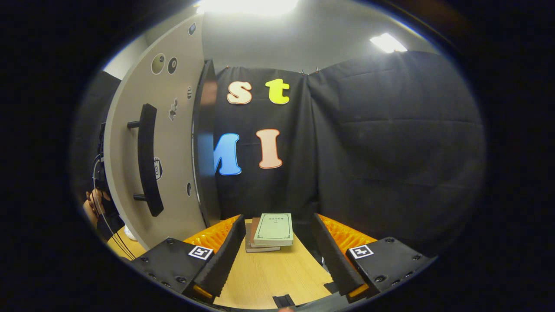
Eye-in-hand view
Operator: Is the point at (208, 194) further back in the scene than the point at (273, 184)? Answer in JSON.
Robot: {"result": false}
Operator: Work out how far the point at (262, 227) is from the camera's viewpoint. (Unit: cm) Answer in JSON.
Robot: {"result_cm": 57.1}
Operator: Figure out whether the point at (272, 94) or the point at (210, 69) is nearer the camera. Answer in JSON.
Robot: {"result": "point at (210, 69)"}
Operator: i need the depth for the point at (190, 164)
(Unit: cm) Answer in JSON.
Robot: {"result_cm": 37.0}
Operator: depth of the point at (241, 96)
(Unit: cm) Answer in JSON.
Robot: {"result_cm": 91.3}
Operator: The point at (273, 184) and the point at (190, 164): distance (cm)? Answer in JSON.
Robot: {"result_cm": 65.7}
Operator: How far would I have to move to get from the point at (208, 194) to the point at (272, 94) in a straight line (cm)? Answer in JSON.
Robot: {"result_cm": 91.8}
